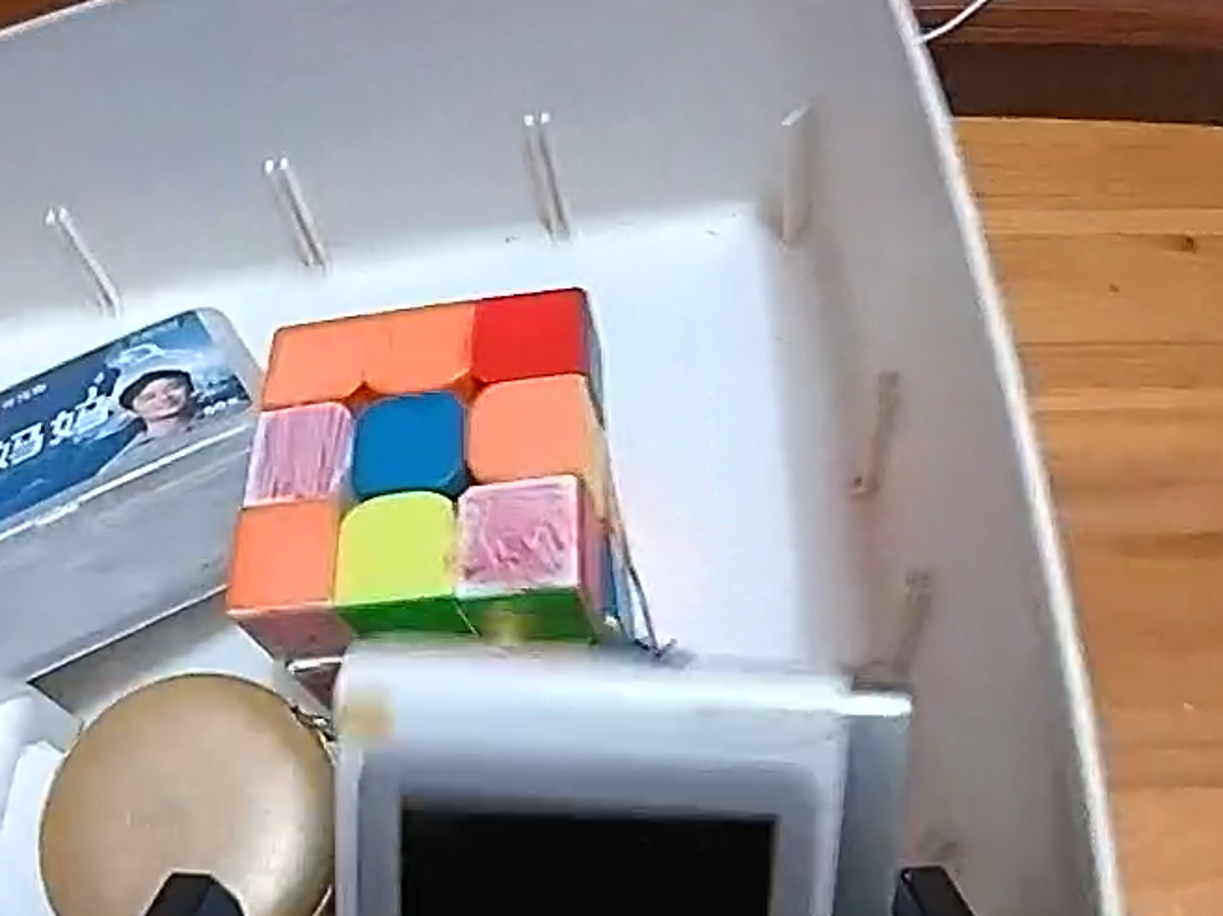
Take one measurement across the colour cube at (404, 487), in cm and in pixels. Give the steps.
Physical size: about 5.6 cm
Opposite edges: (245, 507), (605, 462)
Size in the image = sqrt((605 - 245)^2 + (507 - 462)^2) = 363 px
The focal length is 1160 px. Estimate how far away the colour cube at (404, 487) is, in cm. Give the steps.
Depth = focal length * physical size / size in the image = 1160 * 5.6 / 363 = 17.9 cm
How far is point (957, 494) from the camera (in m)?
0.148
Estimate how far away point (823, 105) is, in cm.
21.2
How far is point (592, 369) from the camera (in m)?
0.177
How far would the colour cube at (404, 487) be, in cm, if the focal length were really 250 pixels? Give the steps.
Depth = focal length * physical size / size in the image = 250 * 5.6 / 363 = 3.9 cm
